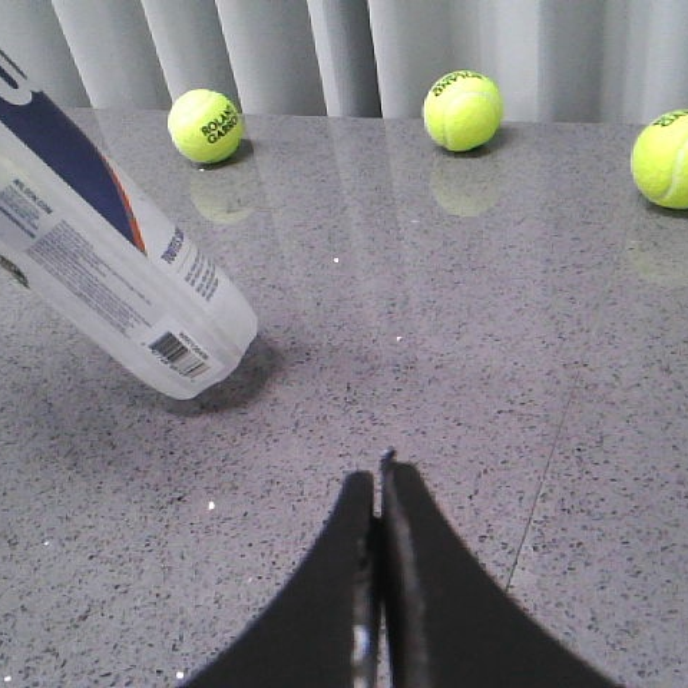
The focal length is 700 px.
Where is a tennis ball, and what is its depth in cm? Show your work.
Pixel: (687, 151)
Edges: (685, 109), (685, 208)
Size in the image = 208 - 109 = 99 px
Real size ≈ 6.4 cm
Distance from the camera = focal length · real size / size in the image = 700 · 6.4 / 99 = 45.3 cm
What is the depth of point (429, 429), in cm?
36.1
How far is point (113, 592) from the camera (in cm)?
31.0
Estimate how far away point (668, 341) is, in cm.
39.0
